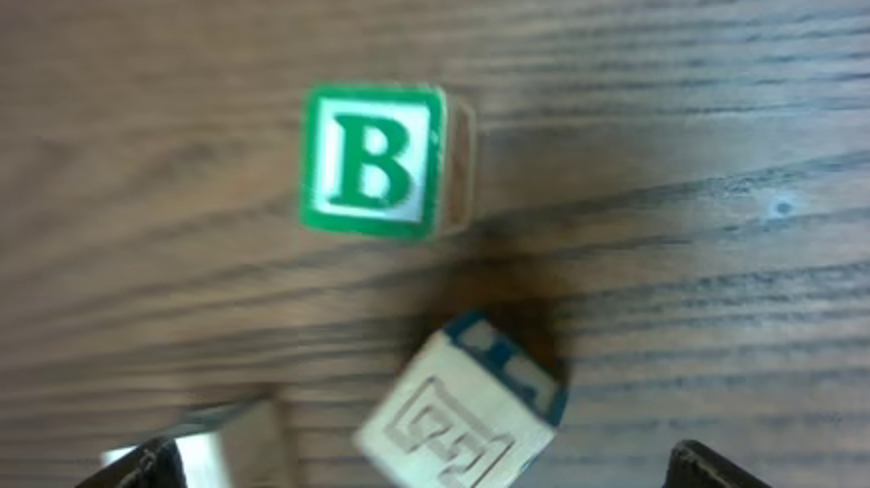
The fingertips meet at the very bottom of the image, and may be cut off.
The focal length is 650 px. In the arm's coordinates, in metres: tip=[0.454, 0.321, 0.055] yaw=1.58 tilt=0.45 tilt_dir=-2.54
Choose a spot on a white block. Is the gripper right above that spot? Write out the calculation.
White block: at (455, 433)
Spot straight below the gripper: (464, 406)
Offset right in the picture ≈ -0.002 m
Offset up in the picture ≈ -0.005 m
Picture right, in the arm's axes = (cos(yaw), sin(yaw)) = (cos(1.58), sin(1.58)) = (-0.009, 1.000)
Picture up, in the arm's axes = (-sin(yaw), cos(yaw)) = (-1.000, -0.009)
Move = offset right * picture right + offset up * picture up = -0.002 * (-0.009, 1.000) + (-0.005) * (-1.000, -0.009) = (0.005, -0.002) m
New position = tip + move = (0.454, 0.321) + (0.005, -0.002) = (0.459, 0.319) m
Length of the move = sqrt(0.005^2 + (-0.002)^2) = 0.005 m
Lined up (within 0.02 m)? 0.005 < 0.02, so yes
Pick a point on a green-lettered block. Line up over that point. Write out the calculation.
Green-lettered block: at (389, 161)
Spot straight below the gripper: (464, 406)
Offset right in the picture ≈ -0.016 m
Offset up in the picture ≈ 0.048 m
Picture right, in the arm's axes = (cos(yaw), sin(yaw)) = (cos(1.58), sin(1.58)) = (-0.009, 1.000)
Picture up, in the arm's axes = (-sin(yaw), cos(yaw)) = (-1.000, -0.009)
Move = offset right * picture right + offset up * picture up = -0.016 * (-0.009, 1.000) + 0.048 * (-1.000, -0.009) = (-0.048, -0.016) m
New position = tip + move = (0.454, 0.321) + (-0.048, -0.016) = (0.406, 0.305) m
Length of the move = sqrt((-0.048)^2 + (-0.016)^2) = 0.051 m
Lined up before moving (within 0.02 m)? 0.051 >= 0.02, so no
